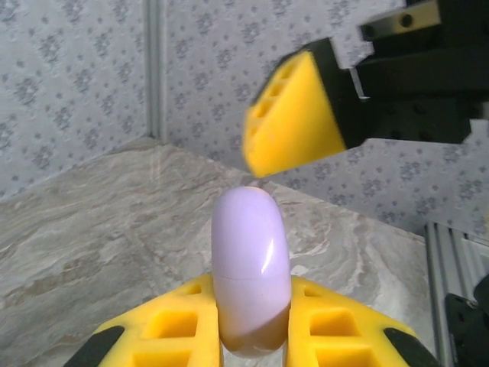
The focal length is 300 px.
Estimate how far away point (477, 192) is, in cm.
59.2
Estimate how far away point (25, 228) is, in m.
0.469
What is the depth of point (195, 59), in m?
0.725
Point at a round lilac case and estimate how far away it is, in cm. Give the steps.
Location: (250, 251)
Edge pixels: (212, 275), (288, 268)
Size in the image = sqrt((288 - 212)**2 + (275 - 268)**2) = 76 px
Physical size ~ 1.9 cm
Distance from the camera = focal length * physical size / size in the image = 300 * 1.9 / 76 = 7.5 cm
